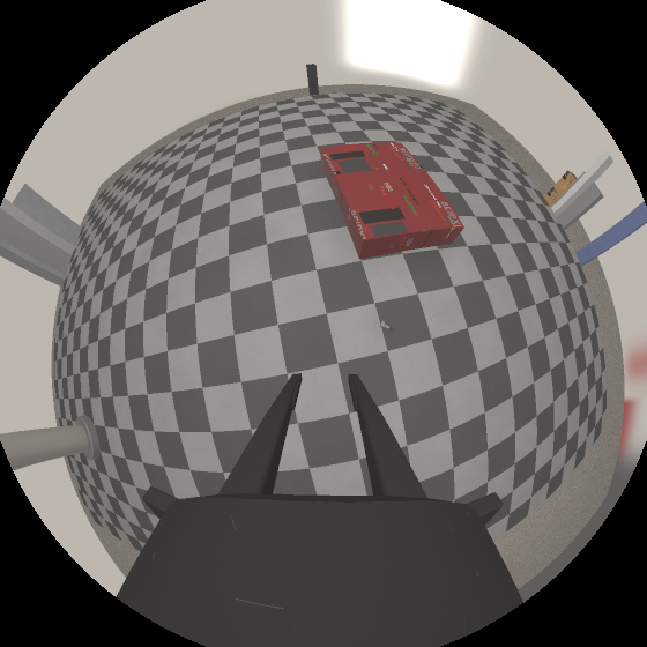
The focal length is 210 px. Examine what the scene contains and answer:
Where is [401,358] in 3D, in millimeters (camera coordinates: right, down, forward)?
(80, 36, 207)

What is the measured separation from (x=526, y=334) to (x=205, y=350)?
1.368 feet

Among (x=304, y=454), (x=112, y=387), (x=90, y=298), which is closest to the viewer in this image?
(x=304, y=454)

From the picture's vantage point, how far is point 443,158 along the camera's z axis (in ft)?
0.912

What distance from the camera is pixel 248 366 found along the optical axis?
0.214m

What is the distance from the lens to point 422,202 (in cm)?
20.4

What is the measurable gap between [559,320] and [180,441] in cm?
59.2

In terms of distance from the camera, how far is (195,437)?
0.197 metres

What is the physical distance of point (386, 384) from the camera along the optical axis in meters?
0.202

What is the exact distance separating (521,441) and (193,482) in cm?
43.7

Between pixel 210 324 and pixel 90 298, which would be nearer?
pixel 210 324

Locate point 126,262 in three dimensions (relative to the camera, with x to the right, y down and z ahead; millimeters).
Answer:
(-364, -112, 265)

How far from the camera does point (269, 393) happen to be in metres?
0.206

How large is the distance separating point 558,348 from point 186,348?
542mm

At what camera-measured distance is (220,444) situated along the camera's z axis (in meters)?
0.195

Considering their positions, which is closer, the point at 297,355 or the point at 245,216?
the point at 297,355

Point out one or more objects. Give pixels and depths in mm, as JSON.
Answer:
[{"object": "box", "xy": [387, 199], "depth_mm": 206}]

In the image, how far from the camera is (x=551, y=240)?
232 mm
